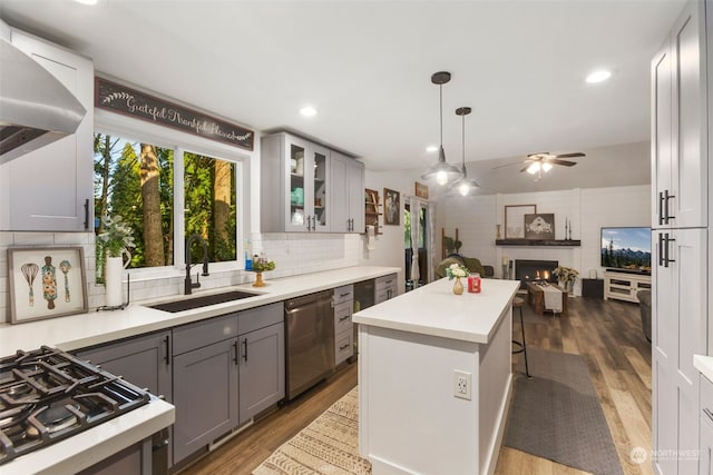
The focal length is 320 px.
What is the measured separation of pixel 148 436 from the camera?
0.82 meters

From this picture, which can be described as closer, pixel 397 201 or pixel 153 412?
pixel 153 412

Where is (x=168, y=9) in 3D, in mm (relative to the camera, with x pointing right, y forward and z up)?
(-879, 1488, 1069)

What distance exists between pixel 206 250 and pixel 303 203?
1.10 metres

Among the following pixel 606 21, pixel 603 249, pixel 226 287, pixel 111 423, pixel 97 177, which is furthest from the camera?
pixel 603 249

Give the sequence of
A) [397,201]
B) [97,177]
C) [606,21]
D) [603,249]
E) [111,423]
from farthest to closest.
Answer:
1. [603,249]
2. [397,201]
3. [97,177]
4. [606,21]
5. [111,423]

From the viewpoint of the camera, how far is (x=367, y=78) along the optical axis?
2154 mm

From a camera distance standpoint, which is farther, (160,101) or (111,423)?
(160,101)

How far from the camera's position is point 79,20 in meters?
1.57

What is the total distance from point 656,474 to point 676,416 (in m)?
0.54

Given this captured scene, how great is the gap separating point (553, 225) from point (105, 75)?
27.9ft

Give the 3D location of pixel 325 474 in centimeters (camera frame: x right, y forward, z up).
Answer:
(-18, 188, -141)

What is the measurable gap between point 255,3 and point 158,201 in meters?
1.71

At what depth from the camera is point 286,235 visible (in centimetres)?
350

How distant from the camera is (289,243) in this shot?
353 centimetres

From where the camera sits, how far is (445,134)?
3312 millimetres

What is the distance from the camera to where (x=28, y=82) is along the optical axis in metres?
0.79

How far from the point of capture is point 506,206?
26.8ft

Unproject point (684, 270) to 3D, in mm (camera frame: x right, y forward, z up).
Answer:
(1449, 1404, -148)

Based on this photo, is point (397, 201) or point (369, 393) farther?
point (397, 201)

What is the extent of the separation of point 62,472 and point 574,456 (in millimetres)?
2588

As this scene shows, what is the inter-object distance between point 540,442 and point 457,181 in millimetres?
2202

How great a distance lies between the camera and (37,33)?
65.0 inches
